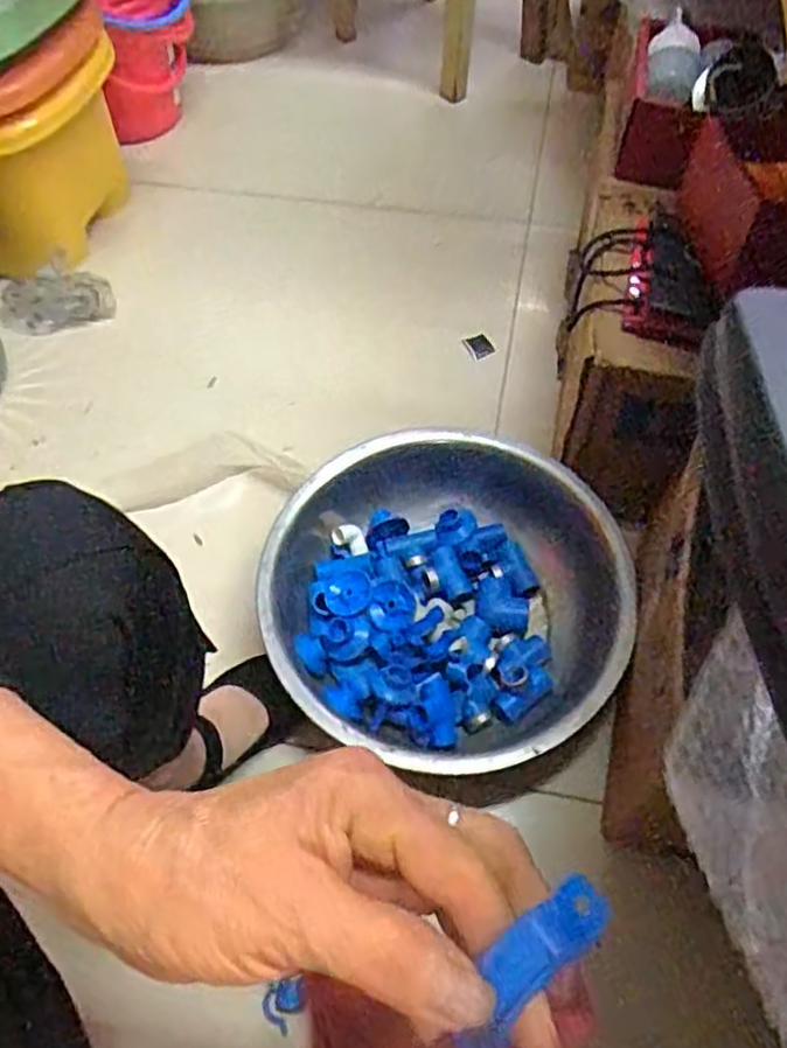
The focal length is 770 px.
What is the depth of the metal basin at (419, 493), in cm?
74.6
